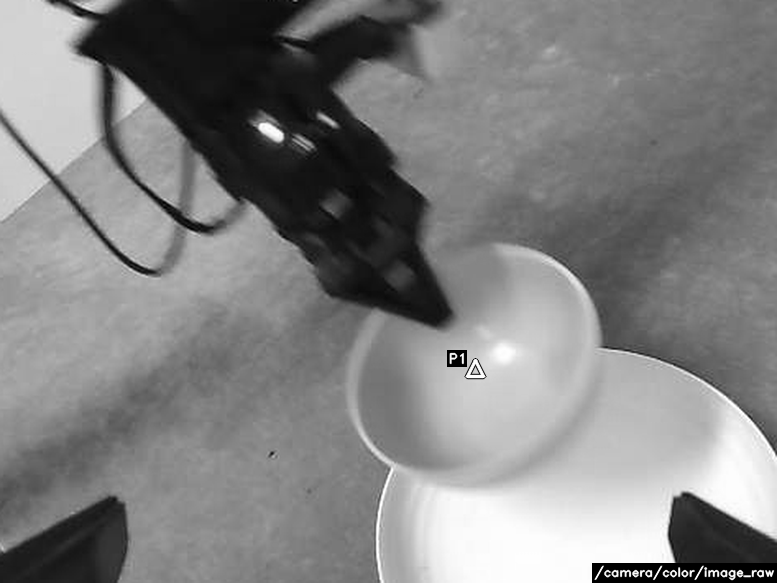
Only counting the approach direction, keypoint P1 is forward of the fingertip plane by 24.8cm.
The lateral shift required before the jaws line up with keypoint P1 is 4.0cm to the right.
